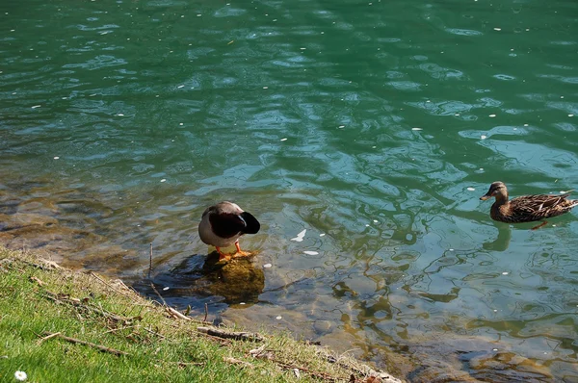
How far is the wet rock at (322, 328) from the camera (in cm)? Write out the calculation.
Endpoints: (313, 327), (331, 327)
True span ≈ 21.5 cm
Apparent span = 331 - 313 = 18 px
Focal length ≈ 710 px
Distance from the camera = focal length · true span / apparent span = 710 · 21.5 / 18 = 848.1 cm
